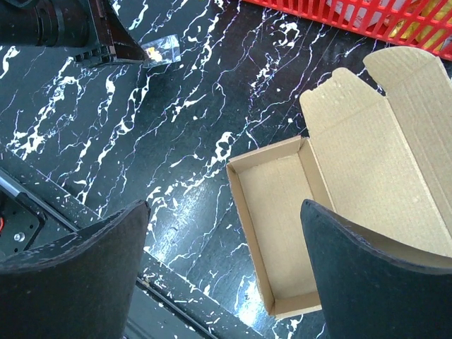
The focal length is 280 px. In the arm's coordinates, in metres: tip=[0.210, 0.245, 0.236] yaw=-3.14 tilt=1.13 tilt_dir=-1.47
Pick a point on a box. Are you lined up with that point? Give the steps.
Box: at (374, 162)
Spot straight below the gripper: (263, 228)
Offset right in the picture ≈ 0.117 m
Offset up in the picture ≈ 0.056 m
Picture right, in the arm's axes = (cos(yaw), sin(yaw)) = (cos(-3.14), sin(-3.14)) = (-1.000, -0.002)
Picture up, in the arm's axes = (-sin(yaw), cos(yaw)) = (0.002, -1.000)
Move = offset right * picture right + offset up * picture up = 0.117 * (-1.000, -0.002) + 0.056 * (0.002, -1.000) = (-0.117, -0.056) m
Target = tip + move = (0.210, 0.245) + (-0.117, -0.056) = (0.093, 0.189) m
Length of the move = sqrt((-0.117)^2 + (-0.056)^2) = 0.130 m
Lined up (within 0.02 m)? 0.130 >= 0.02, so no
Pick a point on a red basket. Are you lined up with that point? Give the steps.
Red basket: at (421, 21)
Spot straight below the gripper: (263, 228)
Offset right in the picture ≈ 0.191 m
Offset up in the picture ≈ 0.222 m
Picture right, in the arm's axes = (cos(yaw), sin(yaw)) = (cos(-3.14), sin(-3.14)) = (-1.000, -0.002)
Picture up, in the arm's axes = (-sin(yaw), cos(yaw)) = (0.002, -1.000)
Move = offset right * picture right + offset up * picture up = 0.191 * (-1.000, -0.002) + 0.222 * (0.002, -1.000) = (-0.191, -0.222) m
Target = tip + move = (0.210, 0.245) + (-0.191, -0.222) = (0.019, 0.023) m
Length of the move = sqrt((-0.191)^2 + (-0.222)^2) = 0.293 m
Lined up (within 0.02 m)? 0.293 >= 0.02, so no
